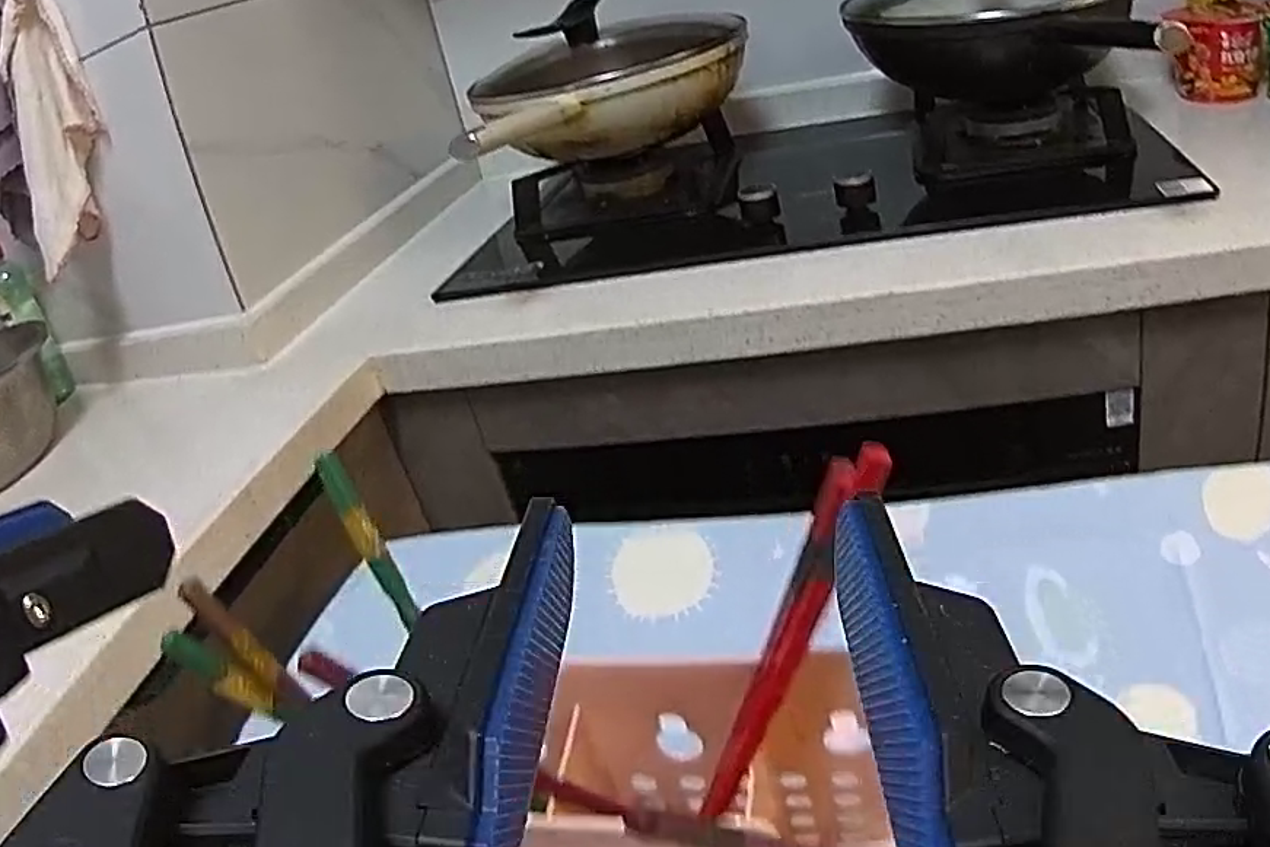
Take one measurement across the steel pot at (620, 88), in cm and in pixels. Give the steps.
True size ≈ 26.1 cm
Opposite edges: (496, 71), (734, 85)
Size in pixels = √((734 - 496)² + (85 - 71)²) = 238 px
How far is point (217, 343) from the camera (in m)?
0.829
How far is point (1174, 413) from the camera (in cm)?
69.8
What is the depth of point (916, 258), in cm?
72.9
